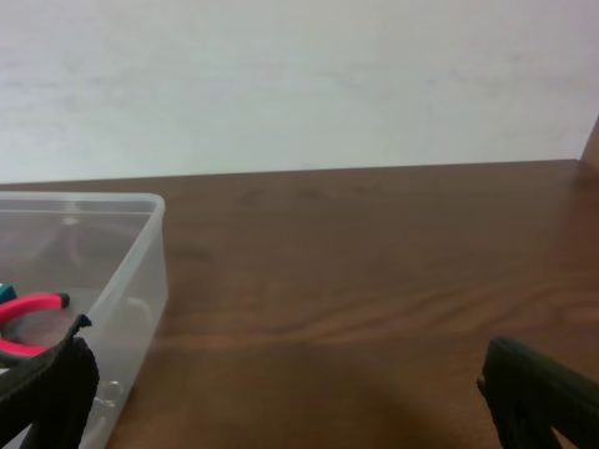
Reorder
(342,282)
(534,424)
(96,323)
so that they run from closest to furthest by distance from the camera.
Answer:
1. (534,424)
2. (96,323)
3. (342,282)

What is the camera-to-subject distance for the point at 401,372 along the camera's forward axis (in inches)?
11.97

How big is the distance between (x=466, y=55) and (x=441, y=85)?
0.162ft

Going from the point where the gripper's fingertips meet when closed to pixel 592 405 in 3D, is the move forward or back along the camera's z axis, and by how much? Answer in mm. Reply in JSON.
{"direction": "back", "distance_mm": 30}

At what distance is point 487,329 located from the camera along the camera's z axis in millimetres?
343

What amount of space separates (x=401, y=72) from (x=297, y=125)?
162mm

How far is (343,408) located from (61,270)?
0.298 metres

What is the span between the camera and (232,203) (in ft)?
1.741

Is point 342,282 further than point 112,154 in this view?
No

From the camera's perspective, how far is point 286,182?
0.590 meters

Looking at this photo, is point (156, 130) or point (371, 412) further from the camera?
point (156, 130)

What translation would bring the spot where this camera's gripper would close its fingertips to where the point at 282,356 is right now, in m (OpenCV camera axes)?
(-0.010, 0.068, 0.220)

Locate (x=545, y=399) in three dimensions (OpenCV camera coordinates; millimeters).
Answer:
(45, 32, 75)

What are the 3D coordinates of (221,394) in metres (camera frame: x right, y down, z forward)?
(-0.055, 0.120, 0.283)

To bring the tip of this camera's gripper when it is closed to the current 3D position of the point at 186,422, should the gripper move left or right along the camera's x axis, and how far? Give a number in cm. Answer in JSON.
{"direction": "left", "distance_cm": 7.2}

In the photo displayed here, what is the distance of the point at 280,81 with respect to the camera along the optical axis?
557 mm

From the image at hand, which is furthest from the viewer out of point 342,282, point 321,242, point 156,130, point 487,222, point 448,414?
point 156,130

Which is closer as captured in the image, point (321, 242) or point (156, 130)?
point (321, 242)

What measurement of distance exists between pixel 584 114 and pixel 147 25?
0.651 meters

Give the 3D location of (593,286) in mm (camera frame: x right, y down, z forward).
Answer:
(281, 59, 394)

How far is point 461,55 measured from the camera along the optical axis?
567mm

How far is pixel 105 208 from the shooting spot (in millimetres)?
336

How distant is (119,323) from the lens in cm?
24.5

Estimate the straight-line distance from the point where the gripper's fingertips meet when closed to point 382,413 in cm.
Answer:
21.0

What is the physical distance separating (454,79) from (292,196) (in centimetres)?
28.9

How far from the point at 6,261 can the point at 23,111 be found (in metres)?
0.258

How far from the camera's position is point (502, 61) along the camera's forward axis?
578 mm
